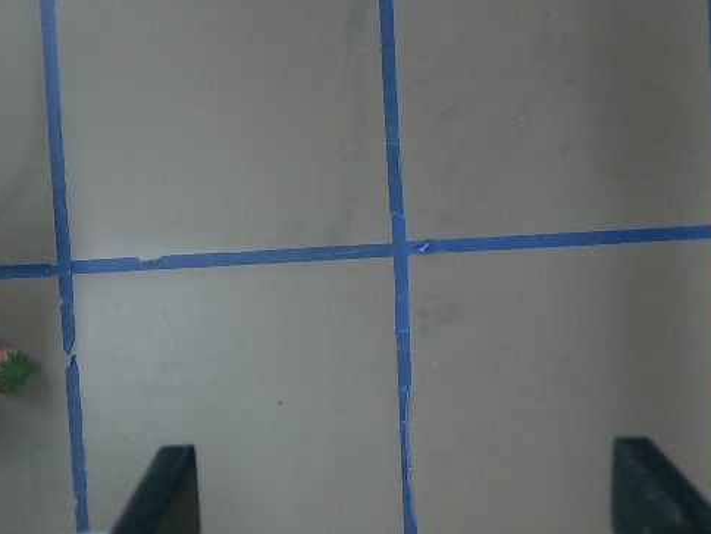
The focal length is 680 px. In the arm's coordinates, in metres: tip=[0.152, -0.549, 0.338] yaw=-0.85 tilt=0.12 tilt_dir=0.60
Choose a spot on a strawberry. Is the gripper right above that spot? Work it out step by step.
Strawberry: at (5, 367)
Where the gripper would land: (365, 296)
Error right in the picture ≈ -0.250 m
Error up in the picture ≈ -0.040 m
Picture right, in the arm's axes = (cos(yaw), sin(yaw)) = (cos(-0.85), sin(-0.85)) = (0.660, -0.751)
Picture up, in the arm's axes = (-sin(yaw), cos(yaw)) = (0.751, 0.660)
Move = error right × picture right + error up × picture up = -0.250 × (0.660, -0.751) + (-0.040) × (0.751, 0.660) = (-0.195, 0.161) m
New position = tip + move = (0.152, -0.549) + (-0.195, 0.161) = (-0.043, -0.388) m
Length of the move = √((-0.195)² + 0.161²) = 0.253 m
Lined up (within 0.02 m)? 0.253 ≥ 0.02, so no
